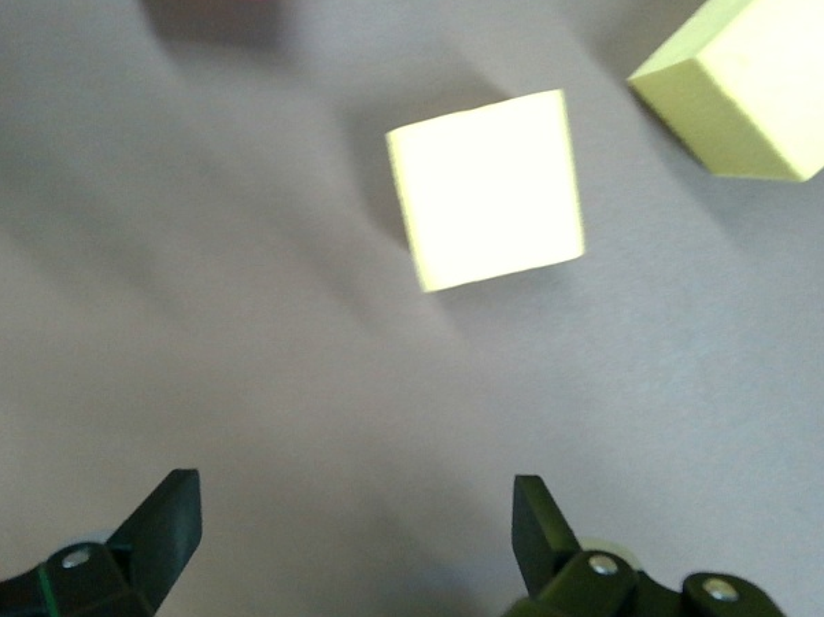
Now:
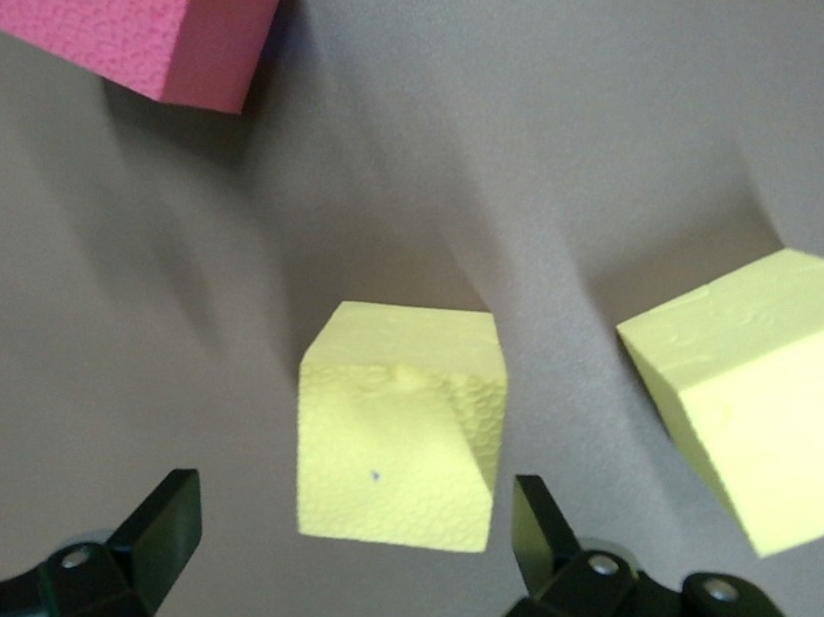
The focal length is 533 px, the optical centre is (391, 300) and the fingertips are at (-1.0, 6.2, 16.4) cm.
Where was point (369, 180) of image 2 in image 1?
[391, 24]
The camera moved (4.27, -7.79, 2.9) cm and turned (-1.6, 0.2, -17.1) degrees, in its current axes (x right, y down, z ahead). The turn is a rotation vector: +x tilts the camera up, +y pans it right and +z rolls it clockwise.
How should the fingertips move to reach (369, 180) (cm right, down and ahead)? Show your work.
In image 1: (391, 24)
Lens distortion: small
Corrected for the turn = (391, 24) rotated by (1.6, -0.2, 17.1) degrees = (474, 17)
Parallax in y = 17 - 180 = -163 px
Pixels from centre = 17 - 300 = -283 px
Depth = (focal length × move down - pixels from centre × move ahead) / parallax = (533 × (-7.79) - (-283) × 2.9) / (-163) = (-4152.07 - (-820.7)) / (-163) = -3331.37 / (-163) = 20.4 cm
Right of the camera = (x - centre x) × depth / focal length = (369 - 391) × 20.4 / 533 = -0.8 cm
Down from the camera = (y - centre y) × depth / focal length = (180 - 300) × 20.4 / 533 = -4.6 cm
From the fingertips = (right, down, depth) - fingertips = (-0.8, -4.6, 20.4) - (-1.0, 6.2, 16.4) = (0.2, -10.8, 4.0) cm
Between the fingers? no
